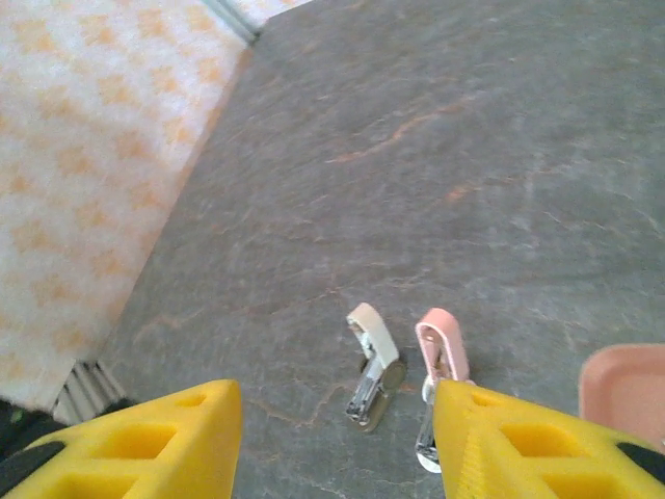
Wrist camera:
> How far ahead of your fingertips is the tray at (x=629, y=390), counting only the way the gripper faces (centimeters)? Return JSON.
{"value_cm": 10.0}
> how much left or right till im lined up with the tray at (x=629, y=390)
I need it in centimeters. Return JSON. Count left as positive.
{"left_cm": -16.5}
